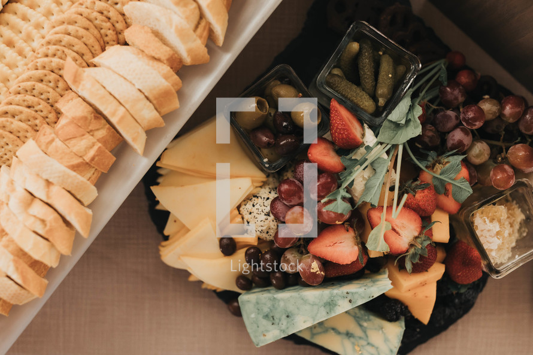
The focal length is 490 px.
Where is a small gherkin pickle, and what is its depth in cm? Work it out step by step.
Pixel: (366, 67)
Opposite edges: (364, 39), (369, 94)
Size in pixels = sqrt((369 - 364)**2 + (94 - 39)**2) = 55 px
True size ~ 4.6 cm
Distance = focal length * true size / size in pixels = 490 * 4.6 / 55 = 41.0 cm
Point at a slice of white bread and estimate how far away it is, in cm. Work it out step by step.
Pixel: (105, 105)
Opposite edges: (64, 64), (144, 149)
Size in pixels = sqrt((144 - 64)**2 + (149 - 64)**2) = 117 px
True size ~ 7.9 cm
Distance = focal length * true size / size in pixels = 490 * 7.9 / 117 = 33.1 cm
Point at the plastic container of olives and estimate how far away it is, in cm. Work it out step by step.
Pixel: (260, 91)
Opposite edges: (267, 170), (285, 64)
Size in pixels = sqrt((285 - 267)**2 + (170 - 64)**2) = 108 px
True size ~ 9.2 cm
Distance = focal length * true size / size in pixels = 490 * 9.2 / 108 = 41.7 cm
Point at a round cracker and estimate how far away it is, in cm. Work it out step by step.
Pixel: (69, 45)
Opposite edges: (46, 36), (93, 57)
Size in pixels = sqrt((93 - 46)**2 + (57 - 36)**2) = 51 px
True size ~ 3.6 cm
Distance = focal length * true size / size in pixels = 490 * 3.6 / 51 = 34.6 cm
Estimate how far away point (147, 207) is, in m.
0.49
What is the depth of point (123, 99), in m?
0.34
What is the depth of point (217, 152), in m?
0.44
